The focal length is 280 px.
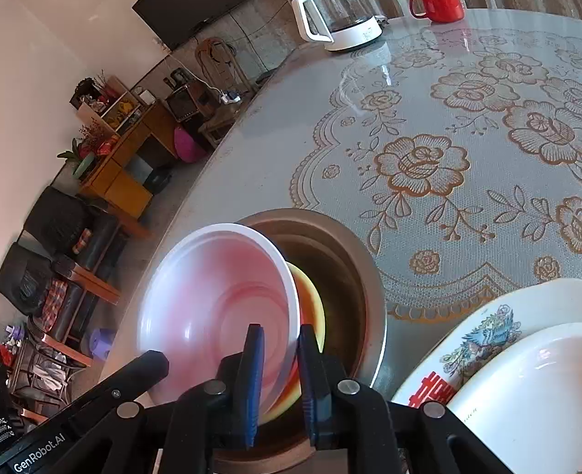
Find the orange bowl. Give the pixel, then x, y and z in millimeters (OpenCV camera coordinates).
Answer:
[312, 299], at (12, 35, 154)

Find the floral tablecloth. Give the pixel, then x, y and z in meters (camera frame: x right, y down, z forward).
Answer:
[468, 143], at (0.169, -0.092, 0.220)

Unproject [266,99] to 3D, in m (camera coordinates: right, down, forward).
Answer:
(-0.047, -0.277, 0.521)

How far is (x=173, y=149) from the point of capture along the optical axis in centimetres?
265.5

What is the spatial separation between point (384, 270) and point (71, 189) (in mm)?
3007

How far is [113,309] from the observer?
2005 millimetres

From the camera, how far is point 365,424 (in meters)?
0.058

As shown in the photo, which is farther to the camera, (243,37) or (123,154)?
(123,154)

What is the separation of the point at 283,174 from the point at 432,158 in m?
0.169

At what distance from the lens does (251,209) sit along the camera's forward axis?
318 mm

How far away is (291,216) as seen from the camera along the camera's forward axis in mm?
193

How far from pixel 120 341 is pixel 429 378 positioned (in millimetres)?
364

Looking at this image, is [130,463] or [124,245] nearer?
[130,463]

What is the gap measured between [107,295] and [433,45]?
8.430 ft

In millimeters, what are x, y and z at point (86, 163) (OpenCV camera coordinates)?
(-1898, -731, 2083)

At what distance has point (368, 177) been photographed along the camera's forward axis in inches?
10.13

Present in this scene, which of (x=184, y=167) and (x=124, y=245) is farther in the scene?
(x=184, y=167)

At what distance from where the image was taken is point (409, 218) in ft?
0.686

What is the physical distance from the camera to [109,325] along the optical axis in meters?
1.912
